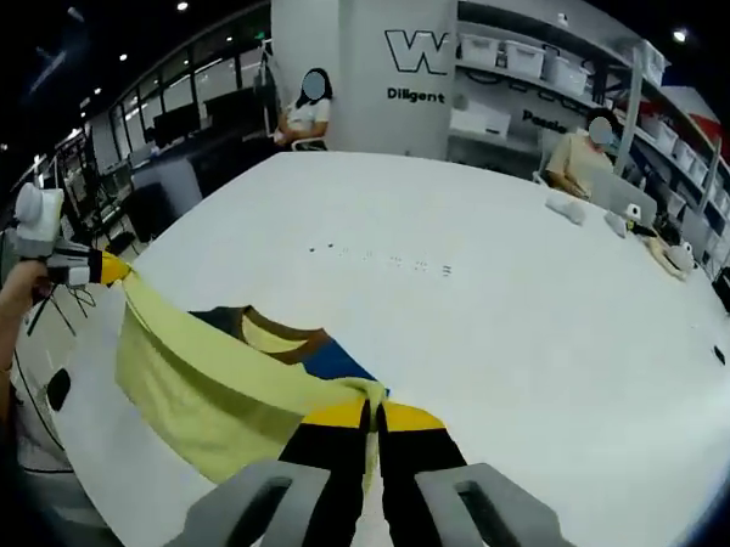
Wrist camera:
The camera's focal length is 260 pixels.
Between the point at x=492, y=173 and the point at x=392, y=83, the one lying at greater depth is the point at x=392, y=83.
Along the camera's viewing axis, the point at x=275, y=101 is 1.87 m out.
As far as I can tell, the point at x=158, y=247 is 0.48 m from the camera.
The camera depth at the point at x=346, y=88 is 1.99 m.
From the point at x=275, y=101 to the point at x=392, y=83 it is 1.08 m.
Seen from the camera, the point at x=302, y=103 lies at a depth of 1.63 m.
